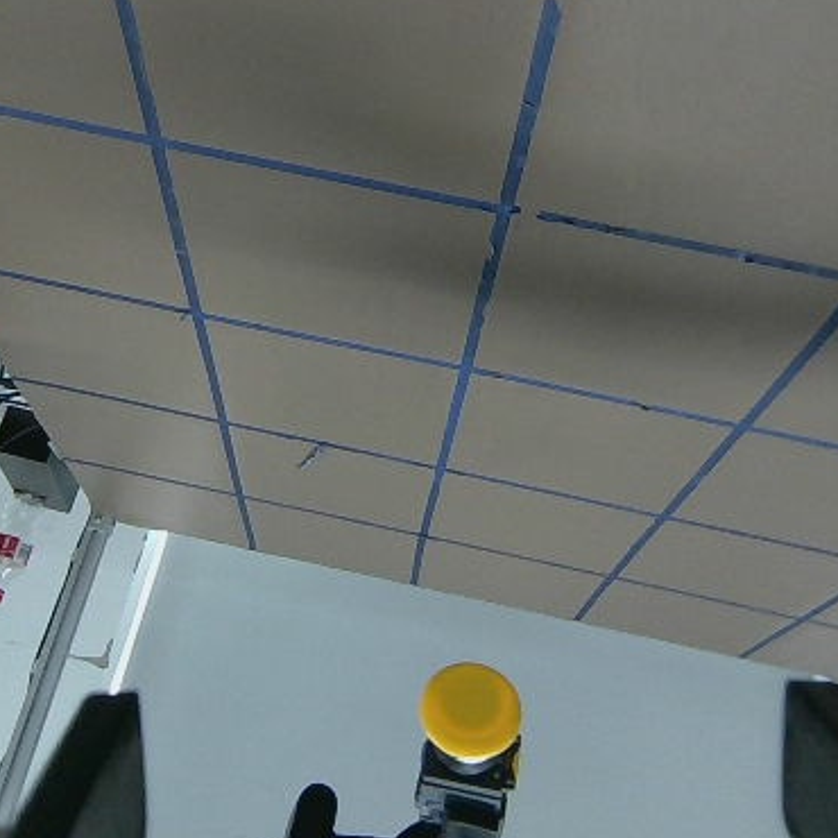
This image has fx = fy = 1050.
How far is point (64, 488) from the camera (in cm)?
151.1
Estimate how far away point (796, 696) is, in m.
0.14
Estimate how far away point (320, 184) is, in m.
0.72
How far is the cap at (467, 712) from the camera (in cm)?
48.7
